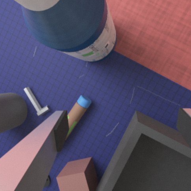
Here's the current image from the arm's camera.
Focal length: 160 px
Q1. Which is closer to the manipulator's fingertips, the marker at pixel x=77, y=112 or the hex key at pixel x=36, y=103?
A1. The marker sits closer.

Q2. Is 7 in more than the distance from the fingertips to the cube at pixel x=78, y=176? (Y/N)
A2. Y

